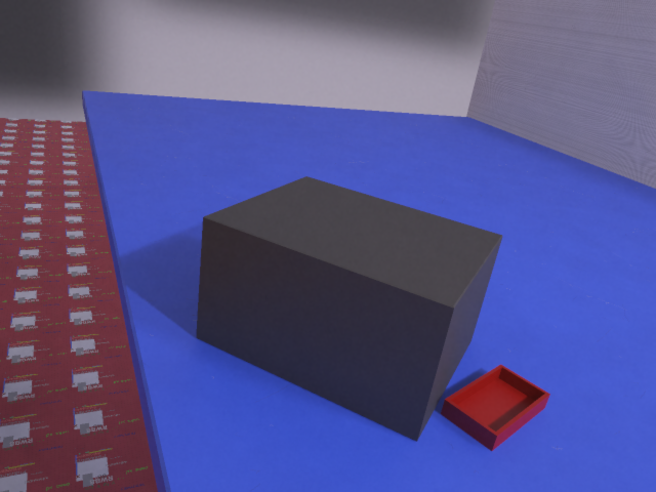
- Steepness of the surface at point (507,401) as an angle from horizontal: 0°
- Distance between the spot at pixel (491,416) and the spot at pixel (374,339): 4.1 inches
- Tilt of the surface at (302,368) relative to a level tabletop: 90°
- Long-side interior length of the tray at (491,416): 2.5 inches
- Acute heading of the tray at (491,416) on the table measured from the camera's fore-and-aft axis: 43°
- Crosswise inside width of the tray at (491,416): 1.3 inches
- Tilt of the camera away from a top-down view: 66°
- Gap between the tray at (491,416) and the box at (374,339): 0.2 inches
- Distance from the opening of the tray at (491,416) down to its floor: 0.4 inches
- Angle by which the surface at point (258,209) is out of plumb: 90°
